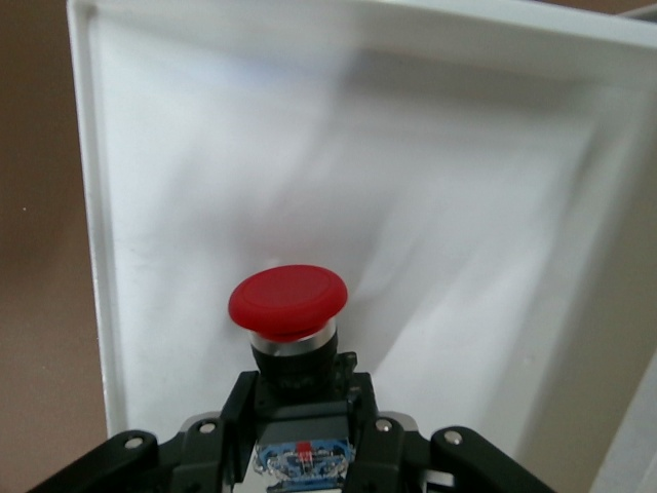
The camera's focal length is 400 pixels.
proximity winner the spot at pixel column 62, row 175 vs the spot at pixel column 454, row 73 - The spot at pixel column 454, row 73
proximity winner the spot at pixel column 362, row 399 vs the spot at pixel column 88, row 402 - The spot at pixel column 362, row 399
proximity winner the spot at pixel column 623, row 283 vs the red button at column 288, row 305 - The red button at column 288, row 305
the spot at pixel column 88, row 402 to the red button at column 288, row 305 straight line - 0.30 metres
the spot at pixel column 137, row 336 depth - 0.16 metres
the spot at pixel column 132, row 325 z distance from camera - 0.16 metres
